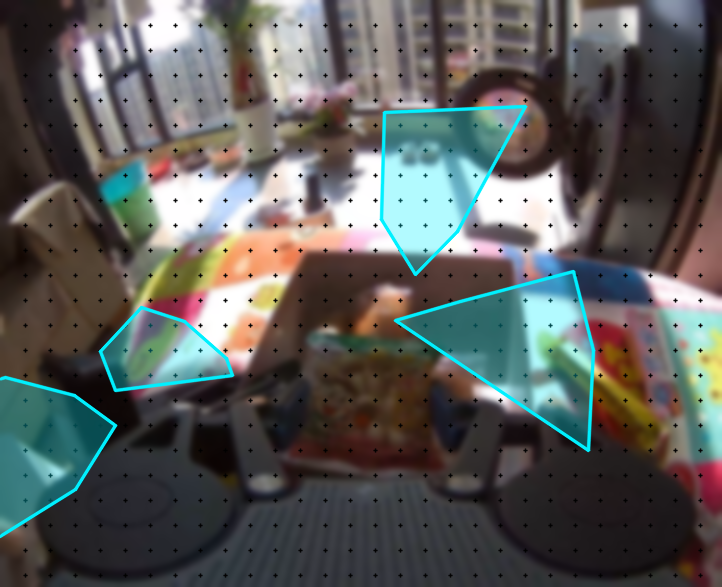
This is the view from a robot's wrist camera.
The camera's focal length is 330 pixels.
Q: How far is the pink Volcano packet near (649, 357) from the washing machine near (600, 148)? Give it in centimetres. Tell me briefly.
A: Around 84.0 cm.
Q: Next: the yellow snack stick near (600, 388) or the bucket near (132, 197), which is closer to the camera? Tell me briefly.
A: The yellow snack stick, it seems.
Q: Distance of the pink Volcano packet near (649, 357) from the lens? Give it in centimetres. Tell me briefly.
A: 23.5 cm, roughly.
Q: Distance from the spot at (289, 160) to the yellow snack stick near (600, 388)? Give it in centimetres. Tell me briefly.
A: Around 225.8 cm, point to point.
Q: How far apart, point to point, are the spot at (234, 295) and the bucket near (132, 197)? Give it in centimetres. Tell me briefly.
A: About 170.7 cm apart.
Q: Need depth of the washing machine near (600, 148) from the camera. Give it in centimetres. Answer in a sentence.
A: It's 74.6 cm away.
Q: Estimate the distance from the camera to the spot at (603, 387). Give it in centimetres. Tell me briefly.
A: Looks like 22.0 cm.
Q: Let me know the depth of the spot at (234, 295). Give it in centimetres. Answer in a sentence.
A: Its depth is about 42.1 cm.
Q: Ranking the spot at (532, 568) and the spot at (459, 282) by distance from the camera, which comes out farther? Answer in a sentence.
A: The farther one is the spot at (459, 282).
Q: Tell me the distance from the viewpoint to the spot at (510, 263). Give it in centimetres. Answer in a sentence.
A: It's 28.1 cm away.
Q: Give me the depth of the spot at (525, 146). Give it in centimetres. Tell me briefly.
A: Looks like 123.1 cm.
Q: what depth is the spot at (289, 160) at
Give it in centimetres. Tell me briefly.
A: 210.0 cm, roughly.
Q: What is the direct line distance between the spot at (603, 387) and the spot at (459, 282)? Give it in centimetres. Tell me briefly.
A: Around 16.1 cm.
